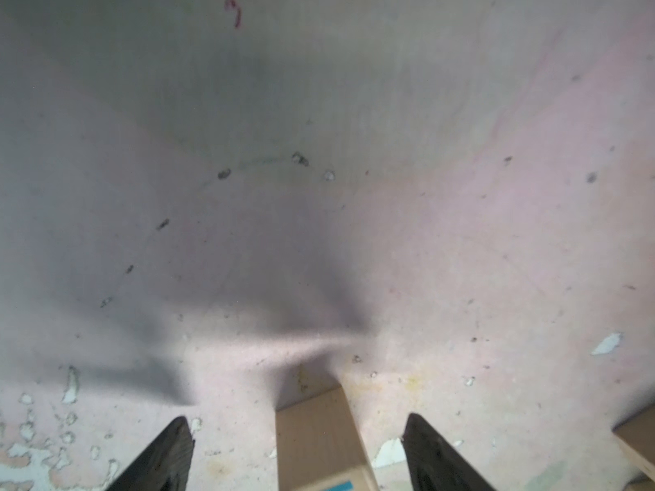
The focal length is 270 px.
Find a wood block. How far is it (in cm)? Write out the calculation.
Pixel: (323, 459)
Opposite edges: (277, 467), (360, 438)
Size in pixels = sqrt((360 - 277)^2 + (467 - 438)^2) = 88 px
Real size ≈ 2.8 cm
Distance from the camera = focal length * real size / size in pixels = 270 * 2.8 / 88 = 8.6 cm
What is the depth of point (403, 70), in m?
0.068
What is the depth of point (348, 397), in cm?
10.8
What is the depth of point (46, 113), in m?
0.064
